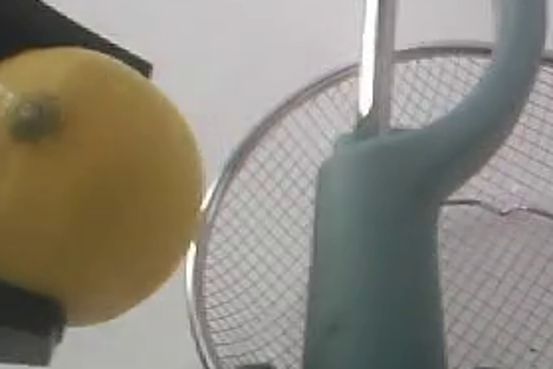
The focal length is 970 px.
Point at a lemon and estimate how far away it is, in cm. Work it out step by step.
Pixel: (62, 163)
Edges: (16, 285), (125, 66)
Size in the image = sqrt((125 - 16)**2 + (285 - 66)**2) = 245 px
True size ~ 5.0 cm
Depth = focal length * true size / size in the image = 970 * 5.0 / 245 = 19.8 cm
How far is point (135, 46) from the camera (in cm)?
56.8
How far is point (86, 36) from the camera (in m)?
0.23
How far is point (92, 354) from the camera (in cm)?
46.5
